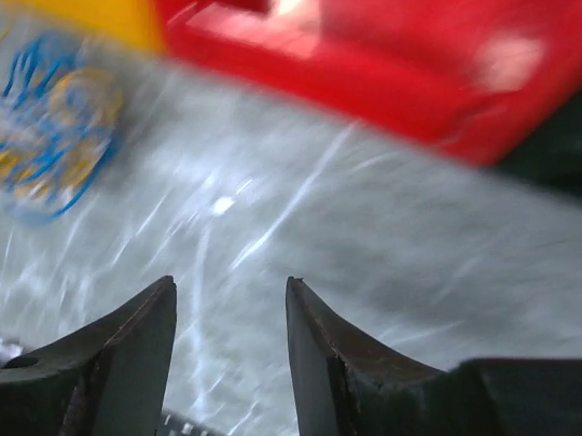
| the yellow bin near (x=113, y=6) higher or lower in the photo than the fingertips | Higher |
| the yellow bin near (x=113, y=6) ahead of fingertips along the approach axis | 6.6 cm |
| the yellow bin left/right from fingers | Left by 3.9 cm |
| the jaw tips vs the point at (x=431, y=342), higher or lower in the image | Higher |
